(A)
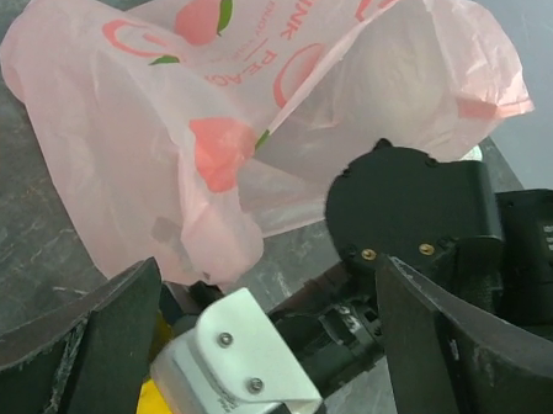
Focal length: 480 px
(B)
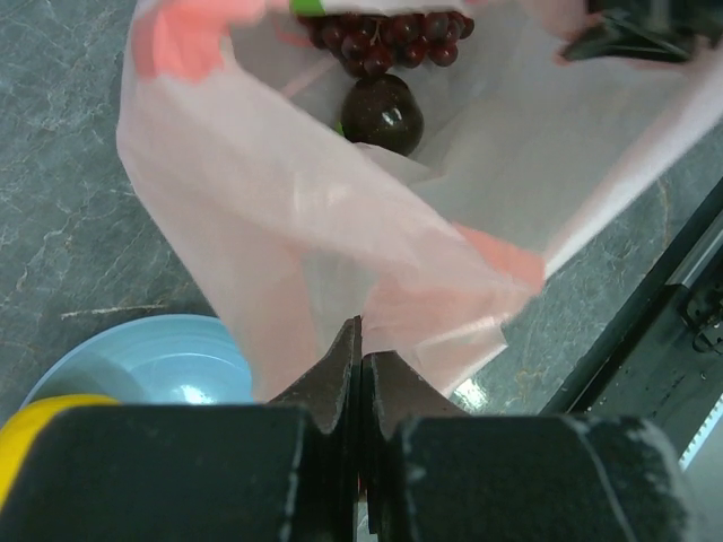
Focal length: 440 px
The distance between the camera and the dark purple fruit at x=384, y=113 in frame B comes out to thirty-two centimetres.
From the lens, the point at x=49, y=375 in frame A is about eight centimetres away.
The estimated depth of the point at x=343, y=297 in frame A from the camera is twenty-five centimetres.
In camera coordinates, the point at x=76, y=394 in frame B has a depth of twenty-six centimetres.
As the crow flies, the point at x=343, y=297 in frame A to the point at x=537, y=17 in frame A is seventy-five centimetres.
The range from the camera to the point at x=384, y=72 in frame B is thirty-four centimetres.
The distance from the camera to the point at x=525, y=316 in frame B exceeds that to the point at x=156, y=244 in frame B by eight centimetres.
